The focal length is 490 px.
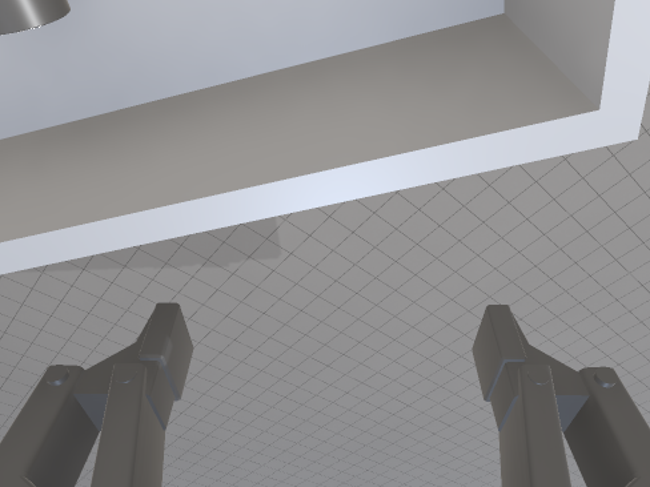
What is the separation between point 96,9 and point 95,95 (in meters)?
0.02

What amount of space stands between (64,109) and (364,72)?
0.256ft

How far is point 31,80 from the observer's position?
125 millimetres

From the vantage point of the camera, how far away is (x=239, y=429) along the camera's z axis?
0.24 m

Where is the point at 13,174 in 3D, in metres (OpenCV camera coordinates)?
(-0.070, -0.015, 0.114)

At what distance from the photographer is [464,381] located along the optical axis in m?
0.21

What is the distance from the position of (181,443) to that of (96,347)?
0.261ft

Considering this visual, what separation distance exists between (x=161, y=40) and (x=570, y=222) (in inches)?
5.19

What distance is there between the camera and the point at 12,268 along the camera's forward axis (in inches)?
3.73

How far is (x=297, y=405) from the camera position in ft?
0.74

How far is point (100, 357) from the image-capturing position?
19.9 centimetres

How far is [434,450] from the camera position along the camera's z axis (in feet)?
0.84

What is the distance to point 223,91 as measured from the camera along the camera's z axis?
0.401 ft

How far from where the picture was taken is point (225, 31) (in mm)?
119

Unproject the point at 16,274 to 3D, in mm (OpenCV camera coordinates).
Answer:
(-105, 11, 170)

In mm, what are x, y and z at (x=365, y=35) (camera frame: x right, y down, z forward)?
(10, -49, 119)
